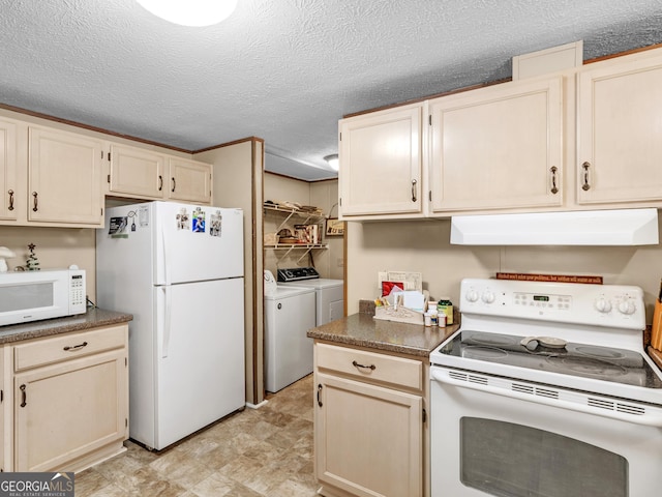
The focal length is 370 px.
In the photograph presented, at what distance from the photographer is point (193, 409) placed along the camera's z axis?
2.57 metres

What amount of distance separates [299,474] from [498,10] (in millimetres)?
2513

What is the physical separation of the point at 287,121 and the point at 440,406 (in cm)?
207

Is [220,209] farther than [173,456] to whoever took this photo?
Yes

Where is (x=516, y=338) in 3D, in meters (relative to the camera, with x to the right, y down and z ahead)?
(0.91, 0.44, 1.80)

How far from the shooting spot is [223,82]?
201 centimetres

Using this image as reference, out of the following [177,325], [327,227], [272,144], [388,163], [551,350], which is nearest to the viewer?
[551,350]

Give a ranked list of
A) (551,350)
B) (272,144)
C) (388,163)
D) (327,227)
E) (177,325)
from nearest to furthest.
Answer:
1. (551,350)
2. (388,163)
3. (177,325)
4. (272,144)
5. (327,227)

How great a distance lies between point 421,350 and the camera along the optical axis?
1.60 meters

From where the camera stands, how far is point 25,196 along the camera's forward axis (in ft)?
7.13

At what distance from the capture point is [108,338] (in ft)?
7.50

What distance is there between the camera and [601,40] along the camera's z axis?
5.35ft

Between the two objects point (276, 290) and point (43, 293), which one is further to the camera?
point (276, 290)

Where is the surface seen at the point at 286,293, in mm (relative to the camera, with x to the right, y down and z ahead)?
(-421, 421, 3424)

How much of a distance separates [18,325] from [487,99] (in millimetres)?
2811

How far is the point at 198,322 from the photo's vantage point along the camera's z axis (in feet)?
8.48

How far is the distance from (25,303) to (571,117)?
9.80ft

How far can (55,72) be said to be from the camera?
1.89 metres

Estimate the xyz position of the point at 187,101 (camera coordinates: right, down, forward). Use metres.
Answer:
(-0.89, -0.91, 2.27)

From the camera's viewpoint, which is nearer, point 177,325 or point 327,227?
point 177,325

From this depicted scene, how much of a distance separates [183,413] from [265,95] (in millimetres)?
2150

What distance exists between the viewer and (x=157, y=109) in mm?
2383

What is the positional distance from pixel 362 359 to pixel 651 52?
1.76 meters
